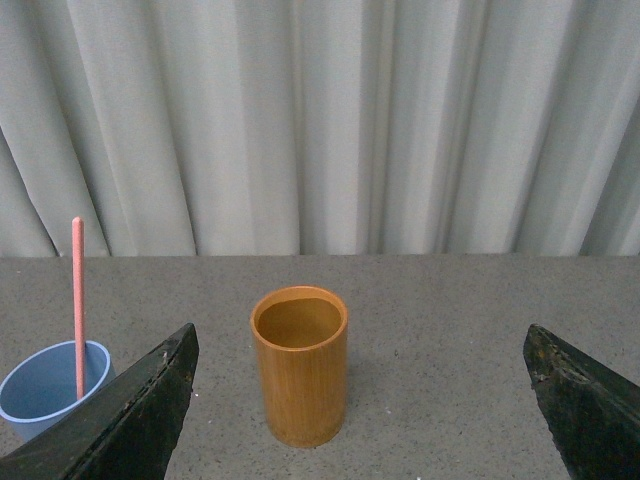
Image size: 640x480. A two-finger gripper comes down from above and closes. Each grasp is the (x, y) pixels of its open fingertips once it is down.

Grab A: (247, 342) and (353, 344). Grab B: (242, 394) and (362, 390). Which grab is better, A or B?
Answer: A

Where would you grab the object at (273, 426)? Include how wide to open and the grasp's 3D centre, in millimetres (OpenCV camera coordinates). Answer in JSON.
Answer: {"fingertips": [[247, 341], [352, 335]], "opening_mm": 90, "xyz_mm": [-17, 80, 340]}

